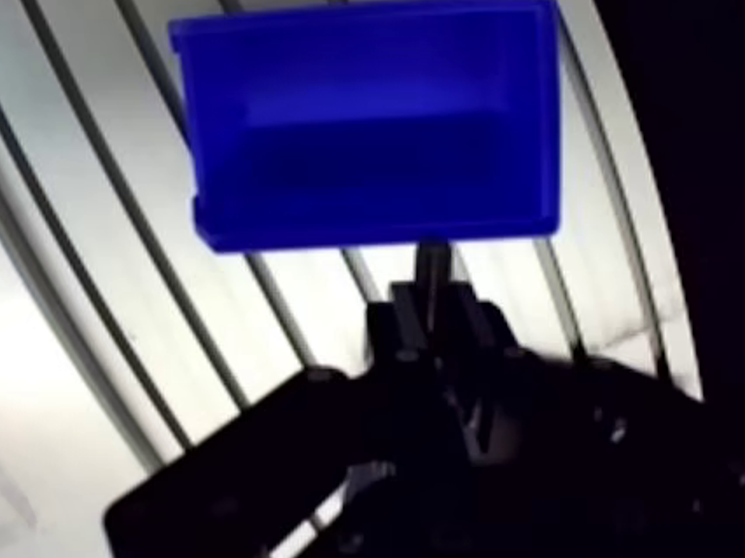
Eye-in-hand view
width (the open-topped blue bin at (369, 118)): 10 cm
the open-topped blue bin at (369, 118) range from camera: 34 cm
